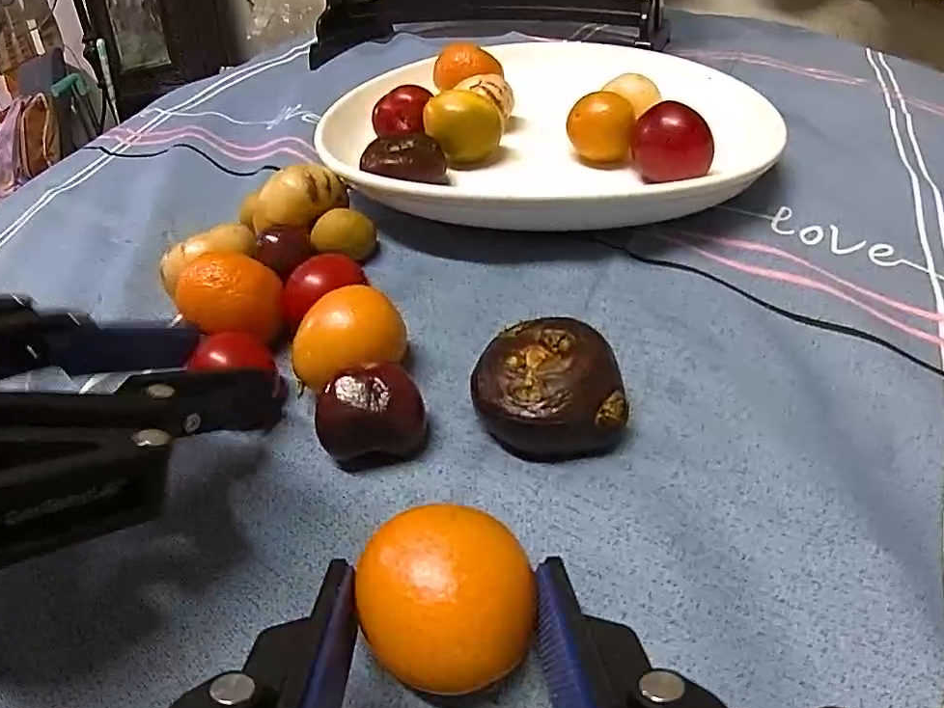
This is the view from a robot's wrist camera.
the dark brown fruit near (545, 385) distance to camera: 0.160 metres
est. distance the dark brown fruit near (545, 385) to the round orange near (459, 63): 0.265 metres
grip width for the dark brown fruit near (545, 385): 0.042 metres
